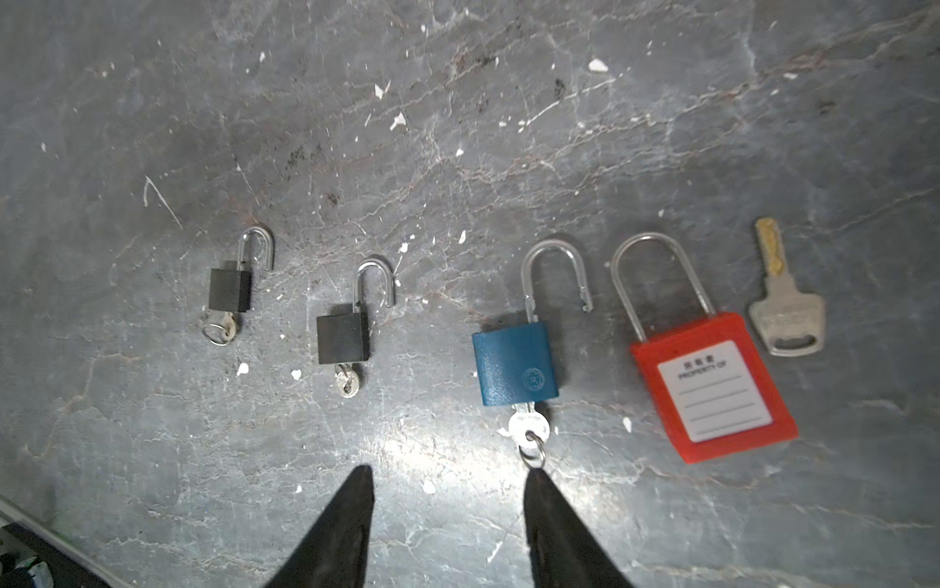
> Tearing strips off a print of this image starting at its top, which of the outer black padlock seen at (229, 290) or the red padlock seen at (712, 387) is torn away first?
the outer black padlock
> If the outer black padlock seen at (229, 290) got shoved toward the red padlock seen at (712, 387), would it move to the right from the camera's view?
yes
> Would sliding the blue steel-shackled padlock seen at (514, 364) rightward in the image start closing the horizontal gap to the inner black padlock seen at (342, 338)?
no
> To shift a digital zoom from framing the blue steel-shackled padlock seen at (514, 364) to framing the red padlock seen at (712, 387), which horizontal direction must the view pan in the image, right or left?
right
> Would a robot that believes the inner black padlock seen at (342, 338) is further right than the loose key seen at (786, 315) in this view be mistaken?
yes
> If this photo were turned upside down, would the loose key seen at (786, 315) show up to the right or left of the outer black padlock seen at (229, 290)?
left
